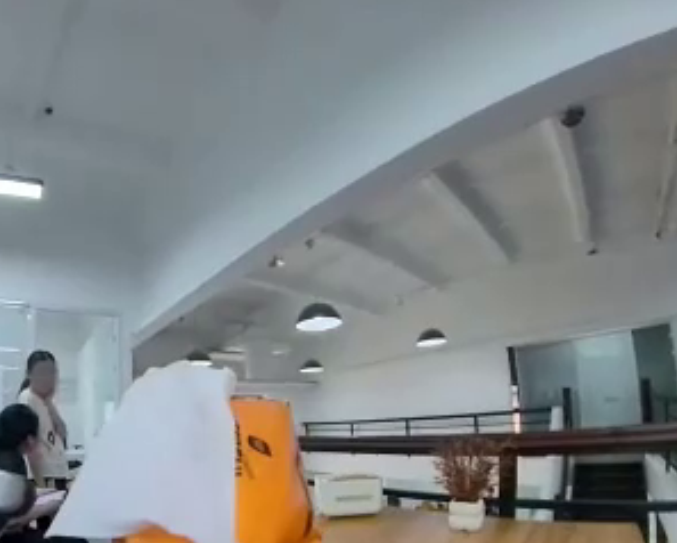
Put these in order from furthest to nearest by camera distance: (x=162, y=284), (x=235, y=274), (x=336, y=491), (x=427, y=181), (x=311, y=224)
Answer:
(x=427, y=181), (x=162, y=284), (x=235, y=274), (x=311, y=224), (x=336, y=491)

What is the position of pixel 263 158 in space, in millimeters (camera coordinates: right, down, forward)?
(-511, -853, 2647)

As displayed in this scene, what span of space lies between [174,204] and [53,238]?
1.565 meters

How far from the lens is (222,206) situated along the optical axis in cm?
289.9

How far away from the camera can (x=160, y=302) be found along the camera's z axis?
3.309m

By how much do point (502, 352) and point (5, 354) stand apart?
8127 mm

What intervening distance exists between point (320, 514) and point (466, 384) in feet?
22.538

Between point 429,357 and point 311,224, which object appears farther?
point 429,357

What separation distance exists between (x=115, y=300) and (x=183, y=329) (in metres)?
2.988

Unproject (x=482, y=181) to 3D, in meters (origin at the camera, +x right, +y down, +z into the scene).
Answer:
(1.919, -1.225, 5.017)

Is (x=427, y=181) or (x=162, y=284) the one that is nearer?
(x=162, y=284)

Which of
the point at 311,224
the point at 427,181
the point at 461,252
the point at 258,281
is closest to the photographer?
the point at 311,224

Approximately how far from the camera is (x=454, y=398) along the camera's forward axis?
7.252 metres

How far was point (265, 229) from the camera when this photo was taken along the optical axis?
2.424 meters

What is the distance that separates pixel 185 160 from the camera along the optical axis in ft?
11.403

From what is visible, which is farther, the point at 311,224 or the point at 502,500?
the point at 311,224

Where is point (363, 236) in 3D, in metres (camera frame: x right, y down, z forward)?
(0.382, -0.534, 5.696)

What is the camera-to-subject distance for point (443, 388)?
7423 millimetres

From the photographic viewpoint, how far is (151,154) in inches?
135.70

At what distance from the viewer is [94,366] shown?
3178mm

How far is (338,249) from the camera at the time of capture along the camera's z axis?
234.11 inches

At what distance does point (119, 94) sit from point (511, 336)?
7.166m

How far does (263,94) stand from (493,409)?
21.939 feet
